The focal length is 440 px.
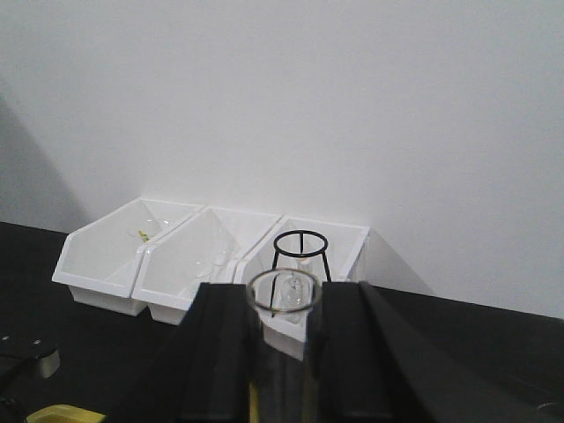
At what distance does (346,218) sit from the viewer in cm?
74.5

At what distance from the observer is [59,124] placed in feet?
2.98

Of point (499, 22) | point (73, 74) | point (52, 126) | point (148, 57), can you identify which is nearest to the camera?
point (499, 22)

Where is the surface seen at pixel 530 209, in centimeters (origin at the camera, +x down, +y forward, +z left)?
(1.7, 63.5, -36.0)

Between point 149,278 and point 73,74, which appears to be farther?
point 73,74

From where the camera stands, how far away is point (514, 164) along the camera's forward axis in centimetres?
62.3

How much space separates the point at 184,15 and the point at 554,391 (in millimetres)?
758

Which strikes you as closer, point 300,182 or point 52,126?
point 300,182

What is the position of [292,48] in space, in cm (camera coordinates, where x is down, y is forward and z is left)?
(-23.4, 68.0, -1.7)

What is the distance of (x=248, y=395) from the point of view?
0.262ft

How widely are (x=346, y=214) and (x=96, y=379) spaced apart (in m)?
0.45

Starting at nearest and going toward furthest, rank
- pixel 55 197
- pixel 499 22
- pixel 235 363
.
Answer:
pixel 235 363, pixel 499 22, pixel 55 197

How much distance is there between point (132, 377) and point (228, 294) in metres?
0.55

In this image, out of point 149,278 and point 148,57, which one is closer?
point 149,278

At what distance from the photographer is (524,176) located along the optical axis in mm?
623

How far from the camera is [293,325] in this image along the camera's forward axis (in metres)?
0.10

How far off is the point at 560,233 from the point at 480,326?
177 mm

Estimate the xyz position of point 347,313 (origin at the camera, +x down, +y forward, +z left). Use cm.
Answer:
(2.8, 10.4, -1.6)

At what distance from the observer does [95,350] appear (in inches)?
25.07

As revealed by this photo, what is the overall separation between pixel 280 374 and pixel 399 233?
2.131 ft

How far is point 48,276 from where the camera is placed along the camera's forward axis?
0.84 meters

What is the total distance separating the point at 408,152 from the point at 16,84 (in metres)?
0.80

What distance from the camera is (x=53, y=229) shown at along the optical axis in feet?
3.38
